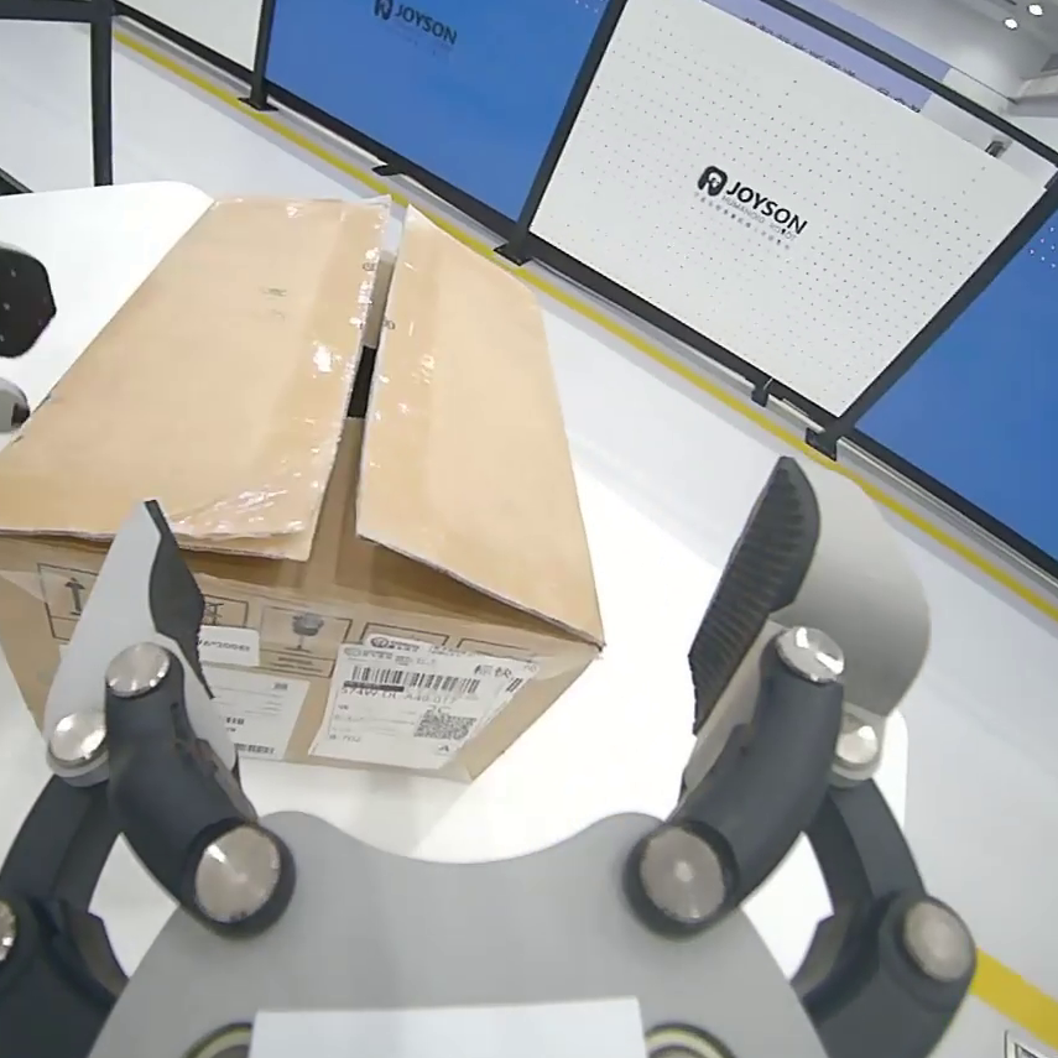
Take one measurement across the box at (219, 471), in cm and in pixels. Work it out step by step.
Physical span ≈ 24.0 cm
Edge pixels: (2, 450), (578, 506)
Apparent span = √((578 − 2)² + (506 − 450)²) = 579 px
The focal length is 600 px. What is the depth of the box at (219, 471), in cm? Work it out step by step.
Depth = focal length × physical span ÷ apparent span = 600 × 24.0 ÷ 579 = 24.9 cm
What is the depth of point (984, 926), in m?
1.094
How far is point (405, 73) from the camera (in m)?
2.271
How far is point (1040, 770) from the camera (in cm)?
146.7
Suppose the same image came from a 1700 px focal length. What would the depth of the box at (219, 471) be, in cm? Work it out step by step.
Depth = focal length × physical span ÷ apparent span = 1700 × 24.0 ÷ 579 = 70.5 cm
